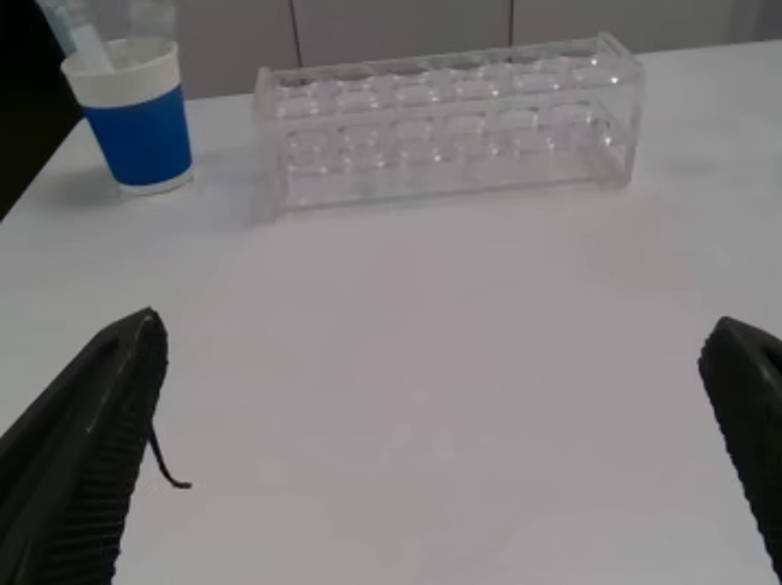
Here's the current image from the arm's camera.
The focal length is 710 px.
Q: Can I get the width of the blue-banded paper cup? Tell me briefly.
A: Side to side, the width of the blue-banded paper cup is about 6.4 cm.
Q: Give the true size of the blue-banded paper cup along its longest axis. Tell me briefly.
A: The overall length of the blue-banded paper cup works out to 9.9 cm.
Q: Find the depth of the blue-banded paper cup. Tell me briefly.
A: In camera coordinates, the blue-banded paper cup has a depth of 46.1 cm.
